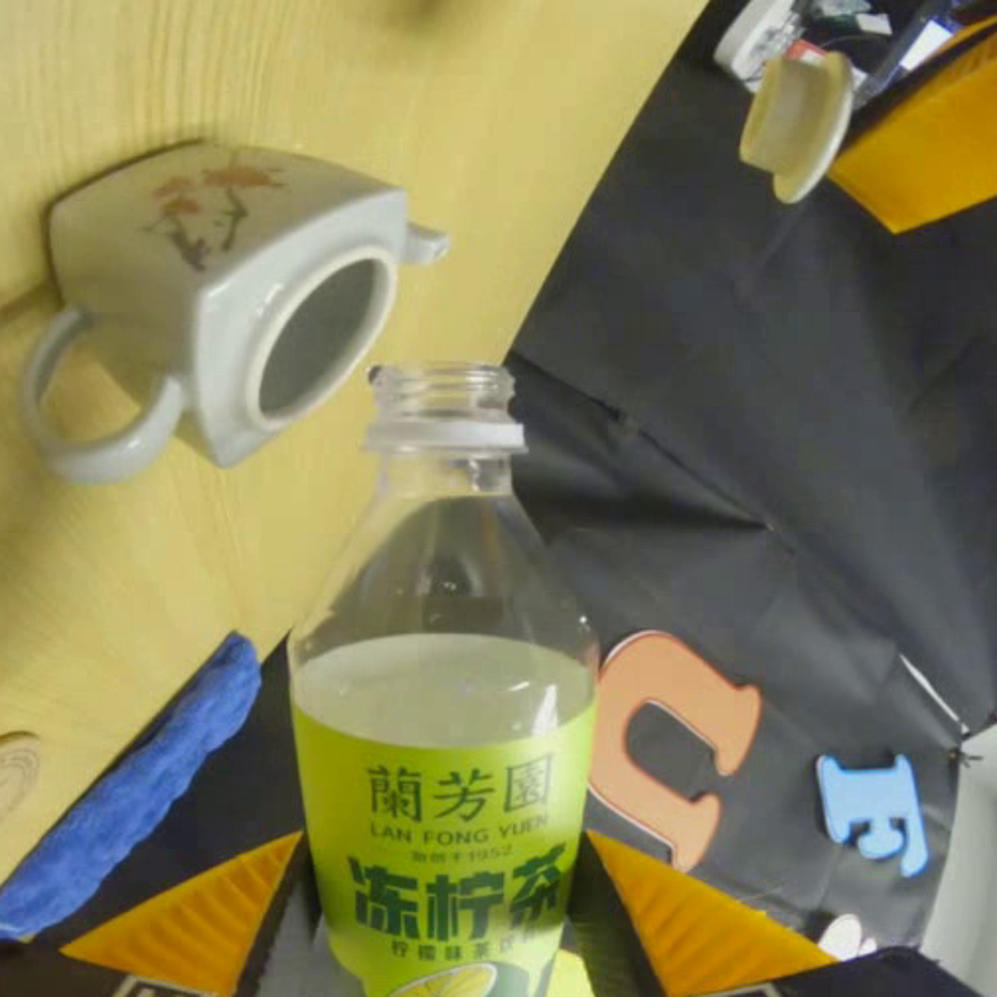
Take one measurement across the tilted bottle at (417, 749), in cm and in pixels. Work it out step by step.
Actual size ≈ 5.1 cm
Opposite edges: (297, 749), (591, 749)
Size in pixels = 591 - 297 = 294 px
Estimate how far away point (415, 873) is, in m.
0.097
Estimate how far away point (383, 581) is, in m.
0.105
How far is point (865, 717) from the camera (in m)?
1.015
